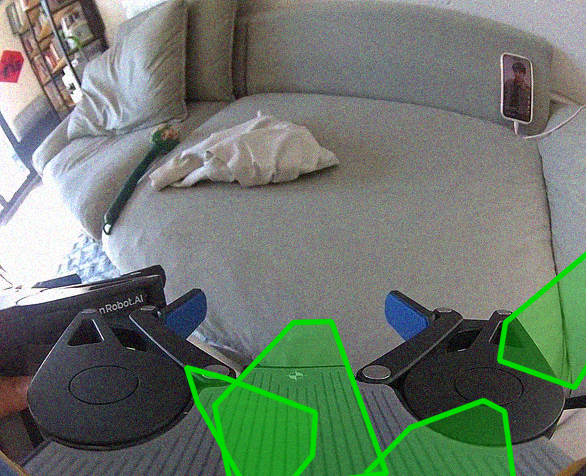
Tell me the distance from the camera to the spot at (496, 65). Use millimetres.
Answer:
393
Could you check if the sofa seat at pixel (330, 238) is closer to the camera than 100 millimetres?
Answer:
no
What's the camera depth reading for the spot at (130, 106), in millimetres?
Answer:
709
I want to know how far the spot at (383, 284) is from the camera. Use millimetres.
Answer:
257
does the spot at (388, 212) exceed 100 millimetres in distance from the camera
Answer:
yes
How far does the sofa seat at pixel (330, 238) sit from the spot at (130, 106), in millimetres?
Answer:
838
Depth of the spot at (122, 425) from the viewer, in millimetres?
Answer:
35
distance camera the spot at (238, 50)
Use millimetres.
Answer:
702
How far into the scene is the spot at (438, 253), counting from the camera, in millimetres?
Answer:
275
